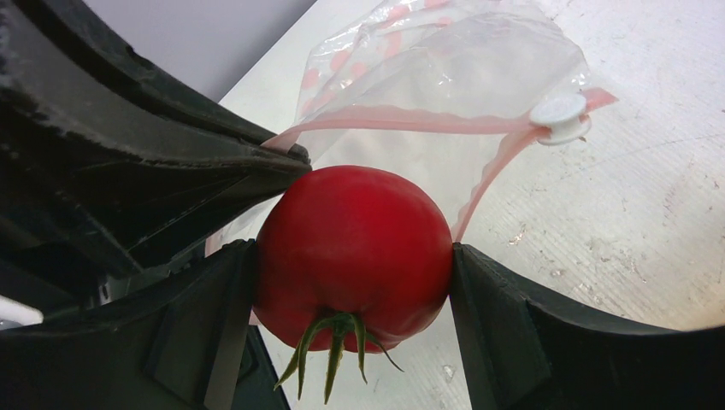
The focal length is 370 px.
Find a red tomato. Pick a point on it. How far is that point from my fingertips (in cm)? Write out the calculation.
Where the fingertips would meet: pixel (352, 250), depth ≈ 14.9 cm
Red tomato: pixel (356, 243), depth ≈ 12.0 cm
Ahead = object depth - fingertip depth = 12.0 - 14.9 = -2.9 cm
Right of the fingertips ≈ 0.2 cm
Down from the fingertips ≈ -0.6 cm
Straight-line distance = √(ahead² + right² + down²) = √((-2.9)² + 0.2² + (-0.6)²) = 3.0 cm
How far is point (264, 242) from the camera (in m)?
0.13
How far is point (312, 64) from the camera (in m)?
0.47
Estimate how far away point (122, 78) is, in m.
0.10
